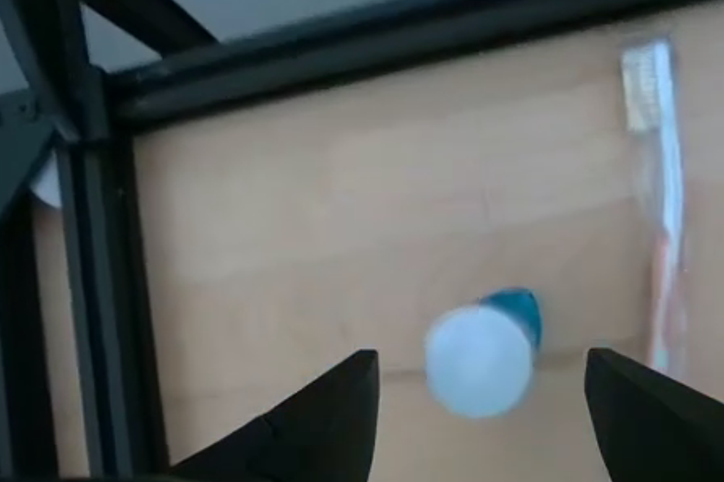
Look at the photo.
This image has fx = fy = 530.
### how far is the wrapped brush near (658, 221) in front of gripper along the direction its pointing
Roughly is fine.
8 cm

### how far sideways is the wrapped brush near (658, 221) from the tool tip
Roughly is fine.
7 cm to the right

